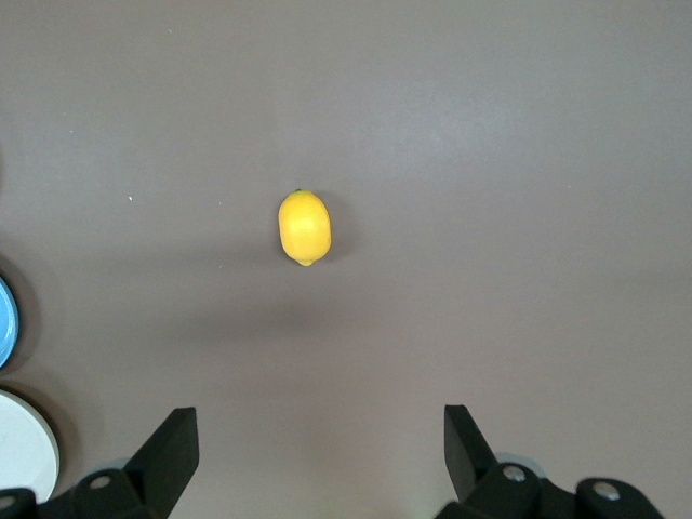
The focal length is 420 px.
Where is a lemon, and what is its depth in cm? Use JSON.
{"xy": [304, 216], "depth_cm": 48.0}
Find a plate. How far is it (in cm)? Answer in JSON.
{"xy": [29, 456], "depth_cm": 59.4}
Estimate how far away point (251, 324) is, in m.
0.57
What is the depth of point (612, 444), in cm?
58.9
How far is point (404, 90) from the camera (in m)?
0.50
